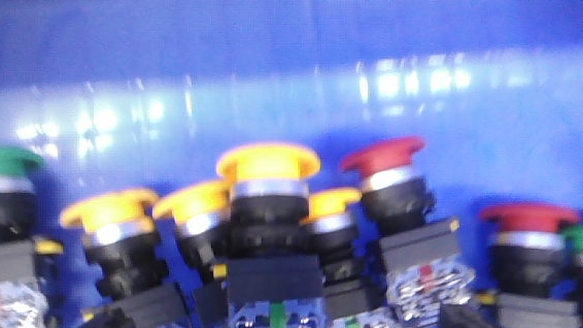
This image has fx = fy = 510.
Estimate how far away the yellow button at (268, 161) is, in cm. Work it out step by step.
Real size ~ 3.7 cm
Edge pixels: (217, 164), (319, 159)
Size in the image = sqrt((319 - 217)**2 + (164 - 159)**2) = 102 px
Depth = focal length * real size / size in the image = 510 * 3.7 / 102 = 18.5 cm
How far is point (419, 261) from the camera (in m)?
0.20
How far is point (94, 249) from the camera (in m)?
0.19
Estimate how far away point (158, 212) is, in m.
0.20
